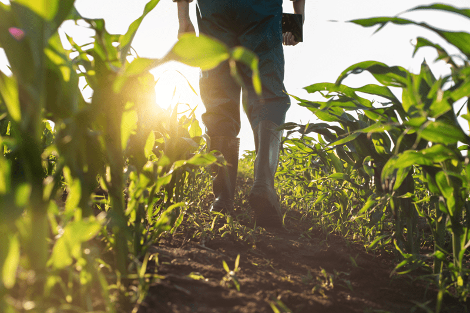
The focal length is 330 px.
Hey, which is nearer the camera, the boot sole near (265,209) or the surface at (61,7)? The surface at (61,7)
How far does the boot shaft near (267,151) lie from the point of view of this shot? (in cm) 124.2 cm
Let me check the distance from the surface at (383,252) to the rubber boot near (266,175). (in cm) 46.1 cm
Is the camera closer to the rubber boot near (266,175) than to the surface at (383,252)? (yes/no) No
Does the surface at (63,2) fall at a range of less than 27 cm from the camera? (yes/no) No
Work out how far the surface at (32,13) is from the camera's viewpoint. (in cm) 49.5 cm
